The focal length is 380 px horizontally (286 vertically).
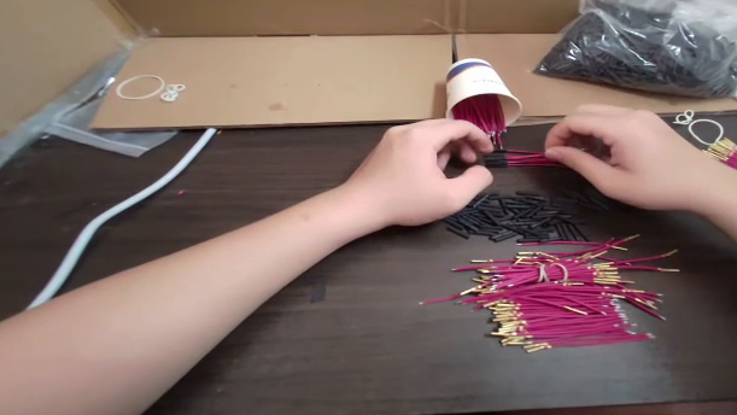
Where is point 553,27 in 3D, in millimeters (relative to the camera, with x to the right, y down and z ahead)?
(244, -320, 435)

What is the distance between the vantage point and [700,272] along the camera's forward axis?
0.891 feet

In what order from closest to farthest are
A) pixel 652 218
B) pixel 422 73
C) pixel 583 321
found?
1. pixel 583 321
2. pixel 652 218
3. pixel 422 73

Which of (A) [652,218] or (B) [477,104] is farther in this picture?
(B) [477,104]

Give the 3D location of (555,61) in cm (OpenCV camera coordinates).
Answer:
(21.3, -22.1, 38.1)

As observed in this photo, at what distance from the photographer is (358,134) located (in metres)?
0.396

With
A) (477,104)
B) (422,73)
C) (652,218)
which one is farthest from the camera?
(422,73)

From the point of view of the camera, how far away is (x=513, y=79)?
16.10 inches

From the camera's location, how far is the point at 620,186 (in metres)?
0.257

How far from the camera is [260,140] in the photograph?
0.411 m

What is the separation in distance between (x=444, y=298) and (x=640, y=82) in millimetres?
353

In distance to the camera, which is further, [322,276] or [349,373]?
[322,276]

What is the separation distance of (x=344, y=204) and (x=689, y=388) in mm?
278

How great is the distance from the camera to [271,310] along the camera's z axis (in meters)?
0.322

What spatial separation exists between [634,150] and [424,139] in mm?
155

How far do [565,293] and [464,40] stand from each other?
41.4 cm

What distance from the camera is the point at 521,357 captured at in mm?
267

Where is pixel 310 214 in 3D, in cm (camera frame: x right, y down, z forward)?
(-3.8, 0.4, 28.9)

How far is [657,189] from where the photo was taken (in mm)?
237

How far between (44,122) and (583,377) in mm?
575

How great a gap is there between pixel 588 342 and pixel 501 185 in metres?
0.169

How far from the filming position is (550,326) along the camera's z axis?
0.268 m
